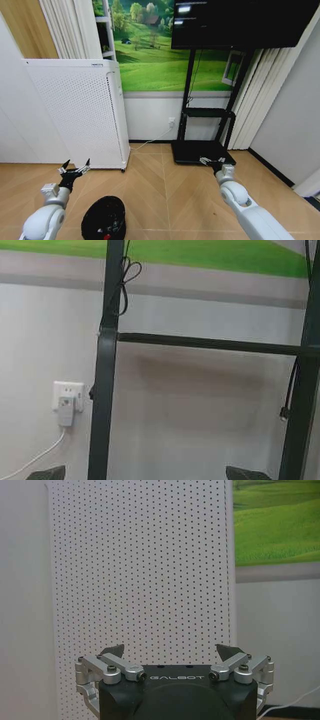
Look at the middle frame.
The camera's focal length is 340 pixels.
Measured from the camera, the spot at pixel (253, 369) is 103.5 cm away.
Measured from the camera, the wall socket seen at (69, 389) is 94.4 cm away.
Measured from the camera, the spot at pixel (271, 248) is 101.1 cm away.
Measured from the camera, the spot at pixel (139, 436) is 99.9 cm away.
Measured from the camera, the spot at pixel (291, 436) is 92.3 cm away.
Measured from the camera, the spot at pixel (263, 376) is 104.2 cm away.
